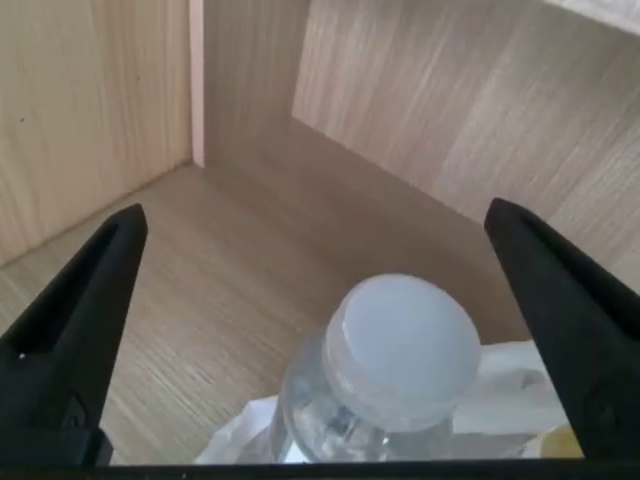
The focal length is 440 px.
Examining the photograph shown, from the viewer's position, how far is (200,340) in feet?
0.979

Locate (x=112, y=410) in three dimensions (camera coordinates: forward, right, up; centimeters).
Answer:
(25.5, -12.9, -10.6)

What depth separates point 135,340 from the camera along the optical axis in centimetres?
28.6

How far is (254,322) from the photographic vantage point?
32.0 centimetres

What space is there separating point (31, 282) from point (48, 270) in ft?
0.048

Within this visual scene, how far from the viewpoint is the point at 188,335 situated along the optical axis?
0.980 ft

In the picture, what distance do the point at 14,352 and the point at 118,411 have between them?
21.8 cm

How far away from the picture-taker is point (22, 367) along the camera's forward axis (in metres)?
0.066

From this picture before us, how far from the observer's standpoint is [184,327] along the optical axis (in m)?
0.302

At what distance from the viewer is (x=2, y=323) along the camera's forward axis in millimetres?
270

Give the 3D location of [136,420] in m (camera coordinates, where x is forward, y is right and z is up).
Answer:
(0.254, -0.113, -0.111)

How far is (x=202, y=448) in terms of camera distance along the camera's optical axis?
0.833 ft
